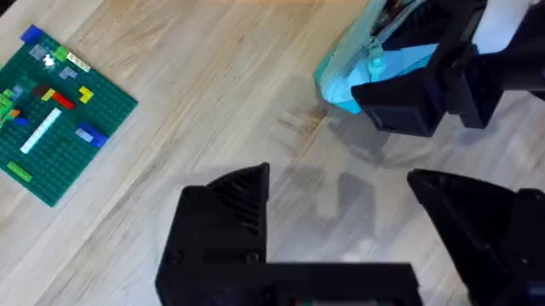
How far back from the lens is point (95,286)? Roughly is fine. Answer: around 36 cm
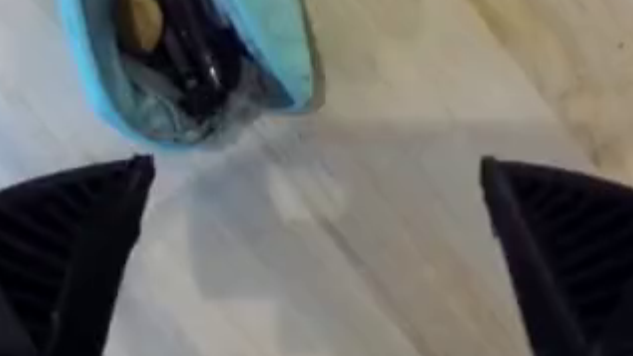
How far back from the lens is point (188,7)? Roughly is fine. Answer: around 35 cm
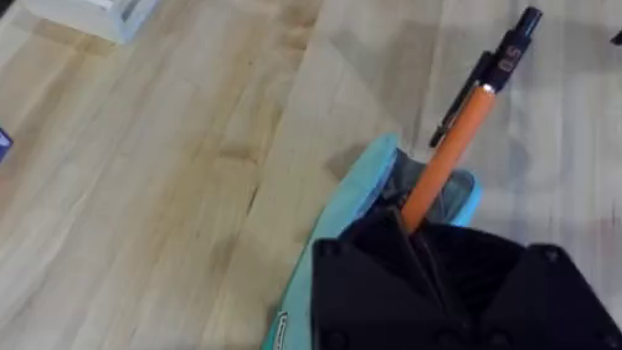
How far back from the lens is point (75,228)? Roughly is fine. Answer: around 38 cm
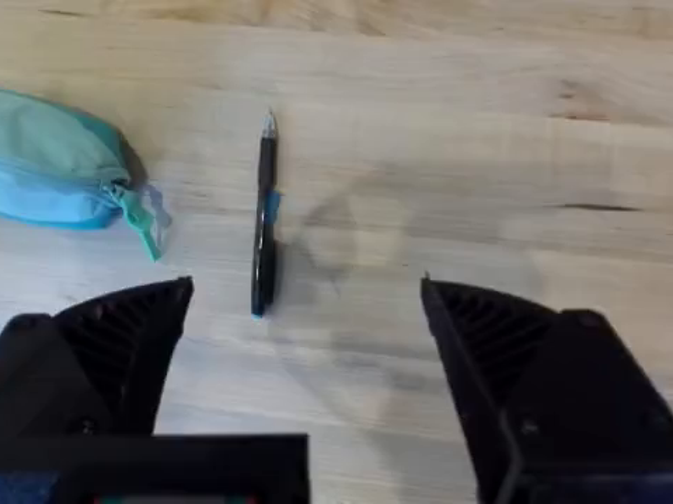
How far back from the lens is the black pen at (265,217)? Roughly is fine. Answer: around 36 cm
